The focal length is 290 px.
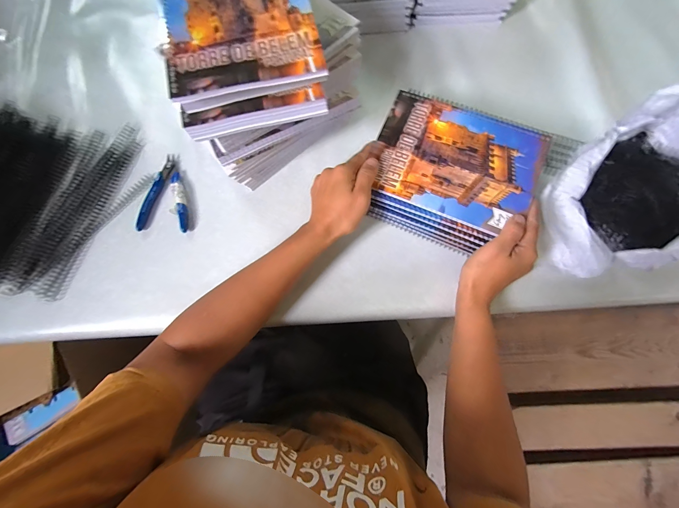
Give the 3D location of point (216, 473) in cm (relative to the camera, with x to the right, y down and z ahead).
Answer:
(-9.8, 17.6, 22.9)

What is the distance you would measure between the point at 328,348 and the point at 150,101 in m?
0.492

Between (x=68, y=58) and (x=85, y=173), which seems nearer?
(x=85, y=173)

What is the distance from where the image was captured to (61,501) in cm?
17.1

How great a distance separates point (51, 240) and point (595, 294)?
0.721 metres

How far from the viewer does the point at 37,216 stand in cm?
39.4

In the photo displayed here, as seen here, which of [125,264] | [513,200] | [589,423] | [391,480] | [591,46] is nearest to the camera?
[391,480]

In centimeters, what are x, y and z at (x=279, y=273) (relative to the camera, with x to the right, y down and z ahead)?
(-6.6, 2.2, 31.7)

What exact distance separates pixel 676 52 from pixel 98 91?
916mm

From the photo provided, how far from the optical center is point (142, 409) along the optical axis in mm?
229

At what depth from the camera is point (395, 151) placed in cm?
35.4

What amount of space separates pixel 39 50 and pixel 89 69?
106 mm

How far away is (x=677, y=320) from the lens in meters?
0.949

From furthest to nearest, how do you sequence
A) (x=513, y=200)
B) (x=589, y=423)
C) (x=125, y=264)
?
(x=589, y=423) → (x=125, y=264) → (x=513, y=200)

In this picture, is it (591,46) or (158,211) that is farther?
(591,46)

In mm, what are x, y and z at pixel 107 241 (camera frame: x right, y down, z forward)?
(-322, -17, 398)

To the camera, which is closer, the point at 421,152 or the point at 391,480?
the point at 391,480

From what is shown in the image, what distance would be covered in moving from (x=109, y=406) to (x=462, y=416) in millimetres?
321

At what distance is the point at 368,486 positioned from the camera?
0.799ft

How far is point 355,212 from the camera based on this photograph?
12.71 inches

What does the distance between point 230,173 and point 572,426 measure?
1.172 meters

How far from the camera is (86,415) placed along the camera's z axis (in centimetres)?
21.2

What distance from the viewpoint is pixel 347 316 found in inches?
14.64
